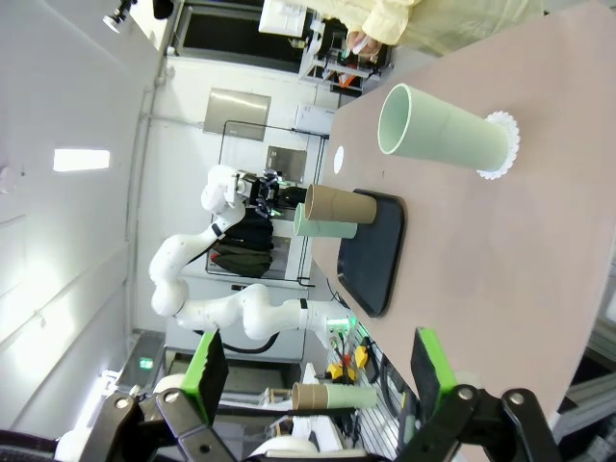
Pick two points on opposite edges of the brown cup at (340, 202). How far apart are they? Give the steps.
Actual size ≈ 7.0 cm
Endpoints: (340, 221), (341, 191)
Size in the image = √((341 - 340)² + (221 - 191)²) = 30 px
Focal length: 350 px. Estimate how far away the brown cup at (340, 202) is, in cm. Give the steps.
Depth = focal length · actual size / size in the image = 350 · 7.0 / 30 = 81.7 cm
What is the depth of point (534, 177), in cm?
34.8
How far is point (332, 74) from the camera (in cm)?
344.8
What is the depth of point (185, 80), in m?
4.058
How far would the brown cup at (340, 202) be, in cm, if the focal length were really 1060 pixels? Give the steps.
Depth = focal length · actual size / size in the image = 1060 · 7.0 / 30 = 247.3 cm
